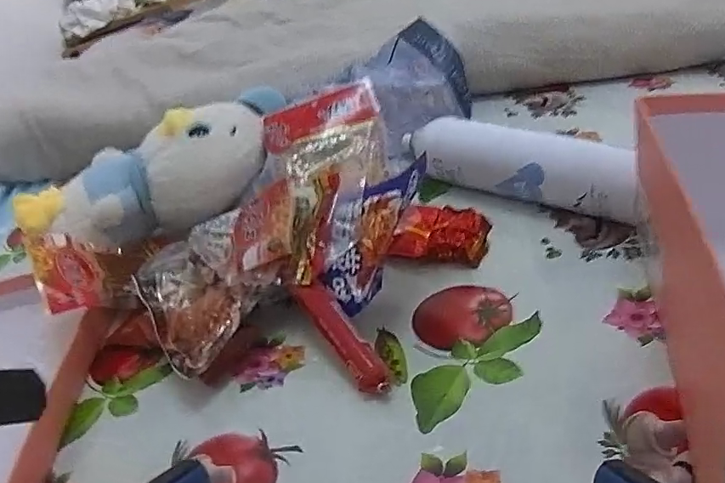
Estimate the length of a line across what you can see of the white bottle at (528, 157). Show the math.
Real size: about 5.8 cm
Edges: (519, 201), (534, 131)
Size in the image = sqrt((534 - 519)^2 + (201 - 131)^2) = 72 px
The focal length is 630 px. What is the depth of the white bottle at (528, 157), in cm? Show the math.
Distance = focal length * real size / size in the image = 630 * 5.8 / 72 = 50.8 cm
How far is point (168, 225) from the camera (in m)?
0.543
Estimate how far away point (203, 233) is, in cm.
48.5
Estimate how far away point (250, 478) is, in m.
0.345
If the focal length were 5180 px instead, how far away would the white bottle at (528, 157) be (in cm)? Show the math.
Distance = focal length * real size / size in the image = 5180 * 5.8 / 72 = 417.3 cm
